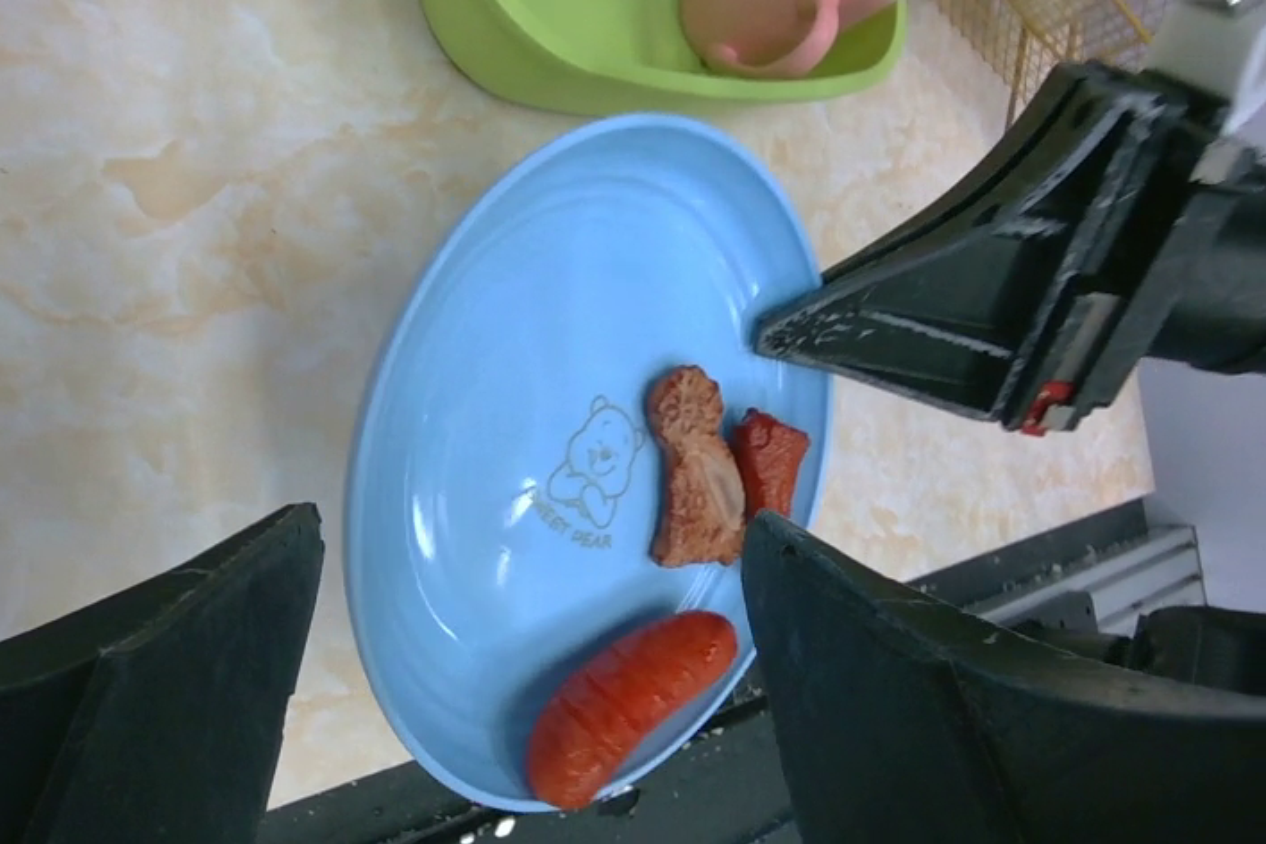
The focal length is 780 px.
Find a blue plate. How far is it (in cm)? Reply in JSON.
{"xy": [608, 272], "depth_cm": 22.9}
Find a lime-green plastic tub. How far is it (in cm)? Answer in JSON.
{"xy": [565, 45], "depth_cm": 29.5}
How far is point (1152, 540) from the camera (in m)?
0.677
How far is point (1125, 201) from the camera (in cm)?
20.6
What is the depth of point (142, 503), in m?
0.280
